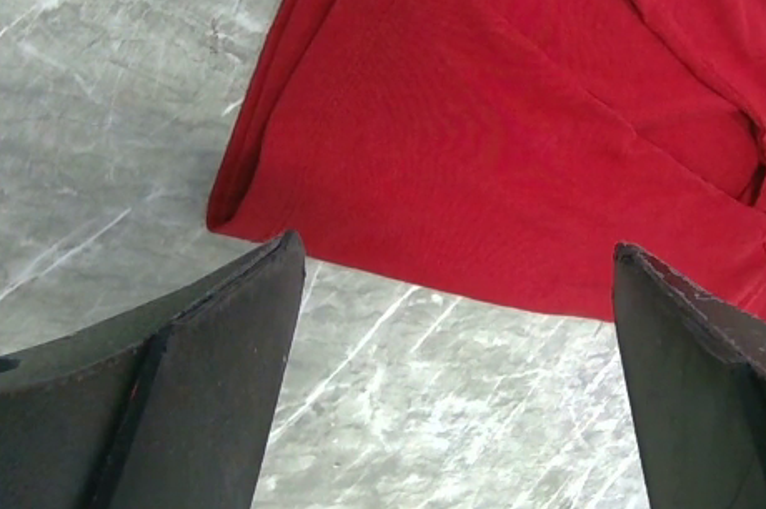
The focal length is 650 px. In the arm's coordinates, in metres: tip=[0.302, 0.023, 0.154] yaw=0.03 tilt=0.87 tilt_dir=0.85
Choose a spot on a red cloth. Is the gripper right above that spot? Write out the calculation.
Red cloth: at (535, 64)
Where the gripper would land: (244, 140)
Gap right in the picture ≈ 0.143 m
Gap up in the picture ≈ 0.022 m
Picture right, in the arm's axes = (cos(yaw), sin(yaw)) = (cos(0.03), sin(0.03)) = (1.000, 0.030)
Picture up, in the arm's axes = (-sin(yaw), cos(yaw)) = (-0.030, 1.000)
Move = gap right × picture right + gap up × picture up = 0.143 × (1.000, 0.030) + 0.022 × (-0.030, 1.000) = (0.142, 0.026) m
Goal = tip + move = (0.302, 0.023) + (0.142, 0.026) = (0.444, 0.049) m
Length of the move = √(0.142² + 0.026²) = 0.144 m
Lined up (within 0.02 m)? 0.144 ≥ 0.02, so no
